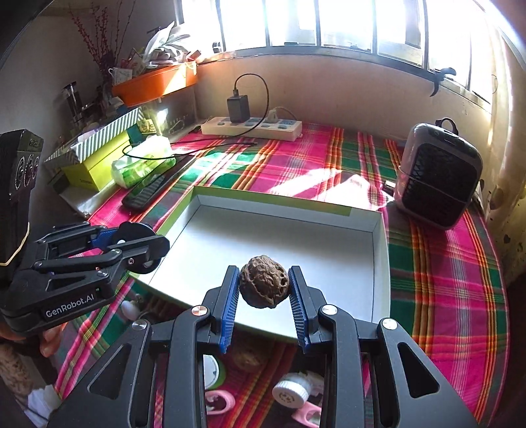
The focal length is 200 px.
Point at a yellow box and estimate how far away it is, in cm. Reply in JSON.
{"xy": [96, 164], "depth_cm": 33.7}
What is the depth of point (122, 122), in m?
0.352
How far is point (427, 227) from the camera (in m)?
0.219
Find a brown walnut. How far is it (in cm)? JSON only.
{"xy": [264, 285], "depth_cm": 10.1}
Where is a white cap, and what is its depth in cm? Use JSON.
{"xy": [291, 393], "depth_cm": 10.2}
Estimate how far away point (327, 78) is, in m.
0.395
